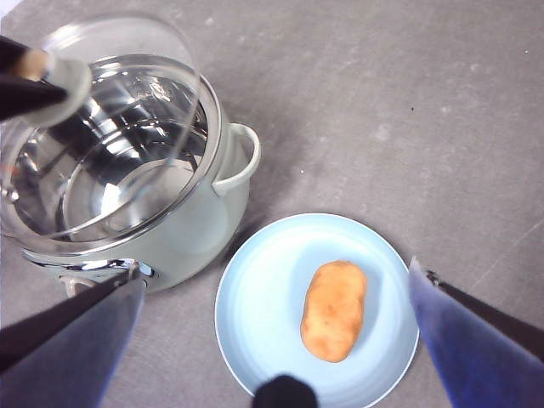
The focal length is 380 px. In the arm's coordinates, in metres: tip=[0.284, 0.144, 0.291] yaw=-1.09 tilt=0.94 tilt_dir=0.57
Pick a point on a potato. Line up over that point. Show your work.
Potato: at (331, 325)
Going straight down, the gripper lands at: (310, 384)
Offset right in the image ≈ 0.023 m
Offset up in the image ≈ 0.040 m
Image right, in the arm's axes = (cos(yaw), sin(yaw)) = (cos(-1.09), sin(-1.09)) = (0.462, -0.887)
Image up, in the arm's axes = (-sin(yaw), cos(yaw)) = (0.887, 0.462)
Move = offset right × image right + offset up × image up = 0.023 × (0.462, -0.887) + 0.040 × (0.887, 0.462) = (0.046, -0.002) m
Goal = tip + move = (0.284, 0.144) + (0.046, -0.002) = (0.330, 0.142) m
Length of the move = √(0.046² + (-0.002)²) = 0.046 m
Lined up already (within 0.02 m)? 0.046 ≥ 0.02, so no
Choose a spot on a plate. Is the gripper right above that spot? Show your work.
Plate: at (267, 276)
Going straight down, the gripper lands at: (310, 384)
Offset right in the image ≈ -0.042 m
Offset up in the image ≈ 0.104 m
Image right, in the arm's axes = (cos(yaw), sin(yaw)) = (cos(-1.09), sin(-1.09)) = (0.462, -0.887)
Image up, in the arm's axes = (-sin(yaw), cos(yaw)) = (0.887, 0.462)
Move = offset right × image right + offset up × image up = -0.042 × (0.462, -0.887) + 0.104 × (0.887, 0.462) = (0.073, 0.085) m
Goal = tip + move = (0.284, 0.144) + (0.073, 0.085) = (0.357, 0.229) m
Length of the move = √(0.073² + 0.085²) = 0.112 m
Lined up (within 0.02 m)? 0.112 ≥ 0.02, so no
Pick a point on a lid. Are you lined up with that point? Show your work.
Lid: at (89, 176)
Going straight down, the gripper lands at: (310, 384)
Offset right in the image ≈ -0.255 m
Offset up in the image ≈ 0.223 m
Image right, in the arm's axes = (cos(yaw), sin(yaw)) = (cos(-1.09), sin(-1.09)) = (0.462, -0.887)
Image up, in the arm's axes = (-sin(yaw), cos(yaw)) = (0.887, 0.462)
Move = offset right × image right + offset up × image up = -0.255 × (0.462, -0.887) + 0.223 × (0.887, 0.462) = (0.080, 0.329) m
Goal = tip + move = (0.284, 0.144) + (0.080, 0.329) = (0.364, 0.473) m
Length of the move = √(0.080² + 0.329²) = 0.339 m
Lined up (within 0.02 m)? 0.339 ≥ 0.02, so no
